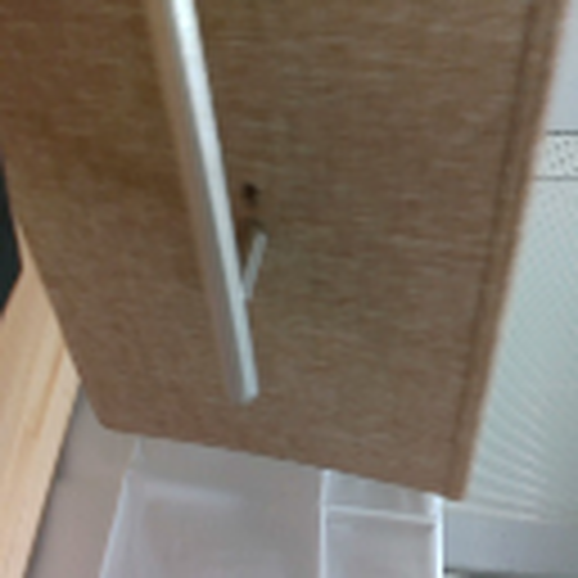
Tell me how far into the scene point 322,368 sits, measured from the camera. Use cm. 23.7 centimeters.
